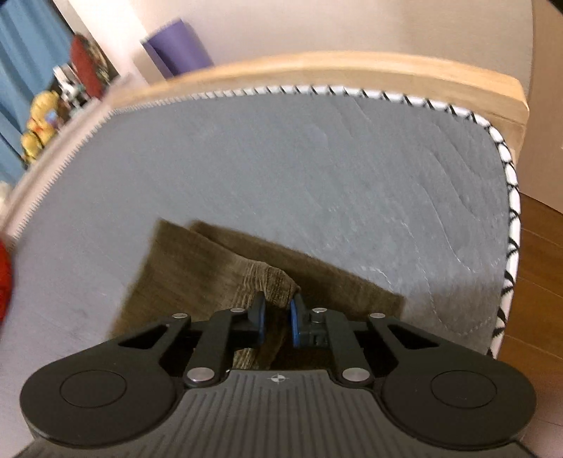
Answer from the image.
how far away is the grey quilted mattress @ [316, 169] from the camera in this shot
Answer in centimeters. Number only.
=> 25.7
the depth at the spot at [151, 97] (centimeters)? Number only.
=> 70.3
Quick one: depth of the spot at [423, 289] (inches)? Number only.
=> 6.4
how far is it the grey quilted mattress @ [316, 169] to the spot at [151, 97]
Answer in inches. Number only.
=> 29.7
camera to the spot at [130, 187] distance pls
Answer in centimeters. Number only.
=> 39.9
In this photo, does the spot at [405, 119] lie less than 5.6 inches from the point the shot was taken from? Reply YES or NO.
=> NO
